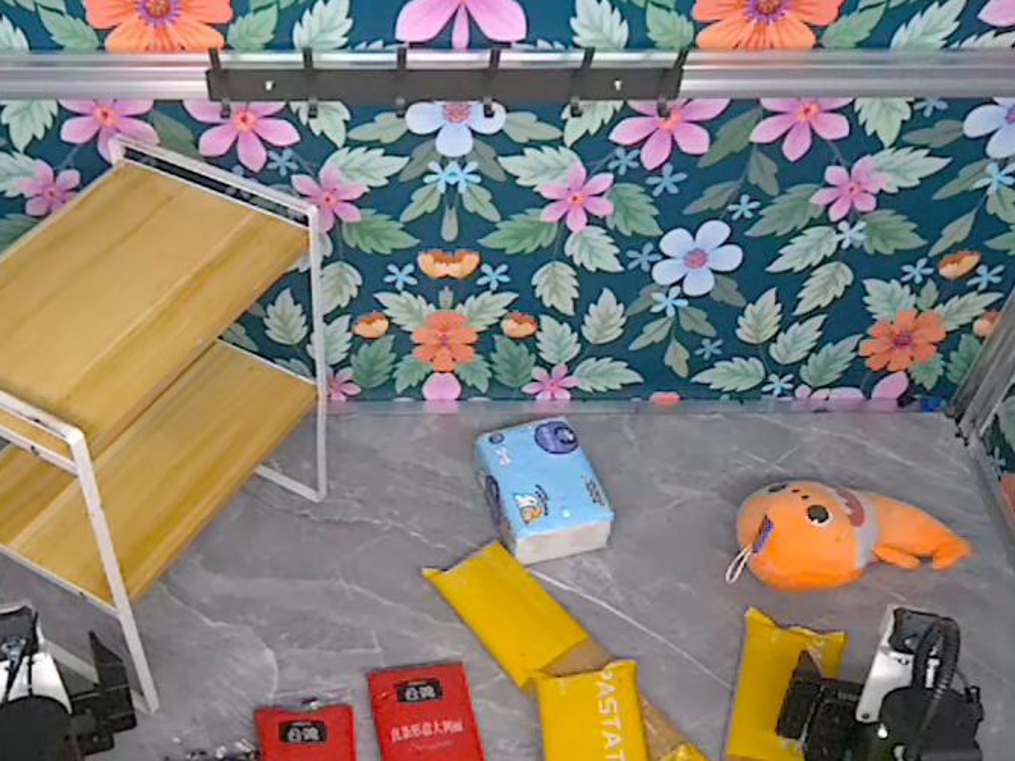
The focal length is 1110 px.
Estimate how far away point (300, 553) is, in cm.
111.8
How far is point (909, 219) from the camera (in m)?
1.086
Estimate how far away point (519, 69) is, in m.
0.947
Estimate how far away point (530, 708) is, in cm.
97.7
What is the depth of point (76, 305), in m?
0.849
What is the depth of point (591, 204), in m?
1.076
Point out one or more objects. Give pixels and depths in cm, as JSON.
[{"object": "yellow Pastatime spaghetti pack", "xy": [597, 722], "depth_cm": 94.6}, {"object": "orange plush fish toy", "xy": [801, 533], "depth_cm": 101.5}, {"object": "white frame wooden shelf rack", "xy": [140, 352], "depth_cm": 81.5}, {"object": "yellow spaghetti pack", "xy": [536, 635], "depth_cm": 102.7}]
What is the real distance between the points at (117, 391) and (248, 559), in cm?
35.9
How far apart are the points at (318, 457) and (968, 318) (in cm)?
70.2
